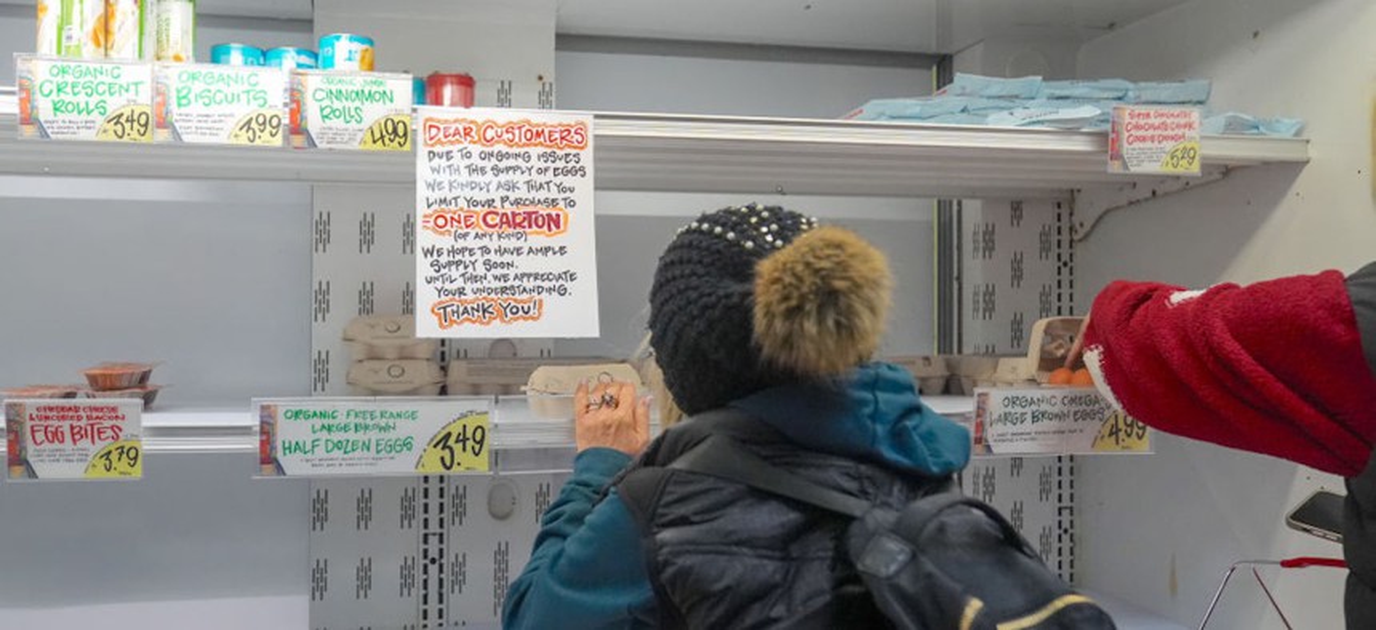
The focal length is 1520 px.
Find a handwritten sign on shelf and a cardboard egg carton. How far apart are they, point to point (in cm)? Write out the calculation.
Handwritten sign on shelf: at (373, 437), depth ≈ 200.6 cm
Cardboard egg carton: at (567, 382), depth ≈ 215.2 cm
Offset in the image plane ≈ 25.2 cm
Depth offset = 215.2 − 200.6 = 14.6 cm
Distance = √(offset in the image plane² + depth offset²) = √(25.2² + 14.6²) = 29.1 cm
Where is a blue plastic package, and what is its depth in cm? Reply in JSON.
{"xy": [1047, 117], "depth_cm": 217.9}
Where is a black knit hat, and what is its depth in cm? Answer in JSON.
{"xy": [762, 304], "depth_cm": 143.8}
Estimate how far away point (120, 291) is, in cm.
243.1
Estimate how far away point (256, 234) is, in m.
2.48
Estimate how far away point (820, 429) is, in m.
1.47
